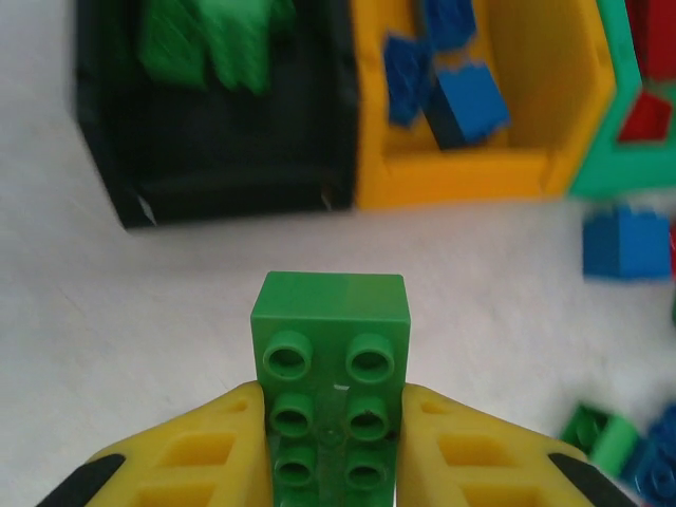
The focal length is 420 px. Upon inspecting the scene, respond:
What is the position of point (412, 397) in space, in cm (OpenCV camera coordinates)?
(1.6, 2.8, 8.3)

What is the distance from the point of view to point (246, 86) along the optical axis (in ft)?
0.823

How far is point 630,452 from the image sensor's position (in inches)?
9.21

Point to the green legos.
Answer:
[206, 43]

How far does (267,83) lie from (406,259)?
137 millimetres

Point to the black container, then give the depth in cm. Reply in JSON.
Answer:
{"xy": [227, 180], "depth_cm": 20.3}

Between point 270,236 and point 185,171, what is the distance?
2.48 inches

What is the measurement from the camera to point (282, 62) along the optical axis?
25.9 cm

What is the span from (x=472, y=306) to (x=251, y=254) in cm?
13.8

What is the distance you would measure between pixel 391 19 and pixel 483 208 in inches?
5.42

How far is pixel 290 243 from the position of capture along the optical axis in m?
0.248

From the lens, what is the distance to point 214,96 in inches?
9.93

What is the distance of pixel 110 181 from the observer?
0.189 metres

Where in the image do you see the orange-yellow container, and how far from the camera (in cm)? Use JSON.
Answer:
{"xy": [474, 182], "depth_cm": 22.4}

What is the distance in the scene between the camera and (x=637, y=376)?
0.260m

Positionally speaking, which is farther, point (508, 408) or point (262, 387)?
point (508, 408)

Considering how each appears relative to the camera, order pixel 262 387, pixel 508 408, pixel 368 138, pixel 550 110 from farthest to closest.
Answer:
pixel 508 408 → pixel 550 110 → pixel 368 138 → pixel 262 387

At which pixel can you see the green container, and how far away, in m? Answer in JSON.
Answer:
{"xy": [625, 158], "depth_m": 0.227}

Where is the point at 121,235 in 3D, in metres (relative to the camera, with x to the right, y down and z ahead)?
(-0.121, -0.011, 0.238)

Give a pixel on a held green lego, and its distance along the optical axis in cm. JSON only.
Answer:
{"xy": [332, 348], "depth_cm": 8.2}

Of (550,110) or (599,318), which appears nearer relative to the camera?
(550,110)

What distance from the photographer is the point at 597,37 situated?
0.197 meters
